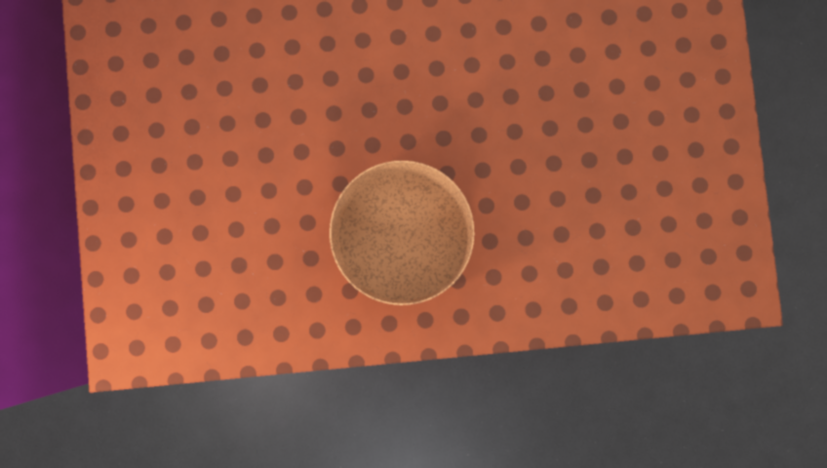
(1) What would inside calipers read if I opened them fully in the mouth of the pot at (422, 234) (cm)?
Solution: 16.2
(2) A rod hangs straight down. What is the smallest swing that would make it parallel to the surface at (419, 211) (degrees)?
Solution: 90
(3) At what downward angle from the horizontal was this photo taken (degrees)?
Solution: 86
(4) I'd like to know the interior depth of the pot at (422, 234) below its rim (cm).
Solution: 8.1
